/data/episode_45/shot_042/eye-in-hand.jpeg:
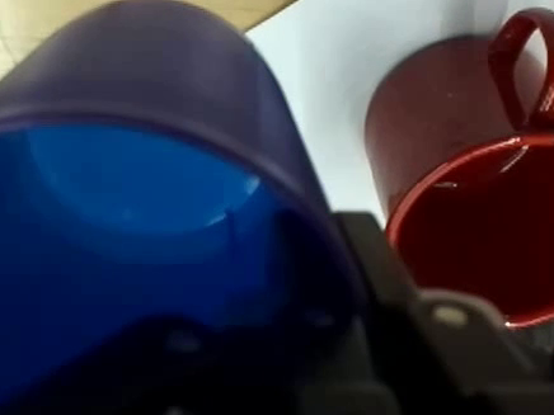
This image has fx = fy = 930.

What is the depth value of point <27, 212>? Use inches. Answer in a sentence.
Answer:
Point <27, 212> sits about 7.9 inches away.
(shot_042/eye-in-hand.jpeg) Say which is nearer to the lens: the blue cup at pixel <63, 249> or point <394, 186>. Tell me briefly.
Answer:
Should be the blue cup at pixel <63, 249>.
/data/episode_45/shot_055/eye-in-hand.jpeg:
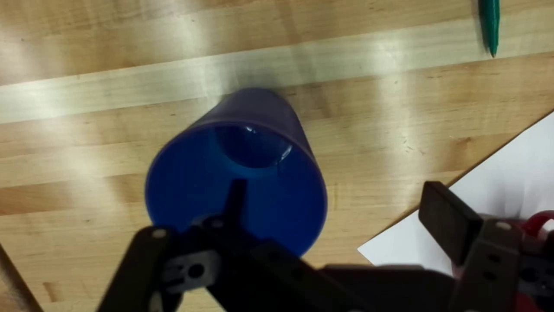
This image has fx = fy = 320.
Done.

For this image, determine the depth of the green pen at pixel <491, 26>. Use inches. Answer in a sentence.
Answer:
I'd say 7.3 inches.
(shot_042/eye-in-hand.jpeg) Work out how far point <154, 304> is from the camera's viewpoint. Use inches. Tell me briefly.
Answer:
8.0 inches, roughly.
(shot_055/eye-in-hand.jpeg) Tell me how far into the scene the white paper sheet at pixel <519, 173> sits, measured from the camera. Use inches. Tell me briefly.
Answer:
9.1 inches, roughly.
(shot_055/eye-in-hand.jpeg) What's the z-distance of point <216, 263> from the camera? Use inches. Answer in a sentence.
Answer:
Its depth is about 4.5 inches.
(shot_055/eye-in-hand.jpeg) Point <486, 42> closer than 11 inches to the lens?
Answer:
yes
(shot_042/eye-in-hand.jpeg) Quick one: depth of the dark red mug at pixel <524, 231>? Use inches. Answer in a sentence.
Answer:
The dark red mug at pixel <524, 231> sits about 15.4 inches away.
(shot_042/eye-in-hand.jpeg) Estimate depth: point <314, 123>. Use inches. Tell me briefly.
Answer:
Close to 15.8 inches.
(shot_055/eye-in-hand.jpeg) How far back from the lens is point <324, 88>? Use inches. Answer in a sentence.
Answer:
That's 8.5 inches.
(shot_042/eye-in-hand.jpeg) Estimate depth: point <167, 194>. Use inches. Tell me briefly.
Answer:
Roughly 8.6 inches from the viewpoint.
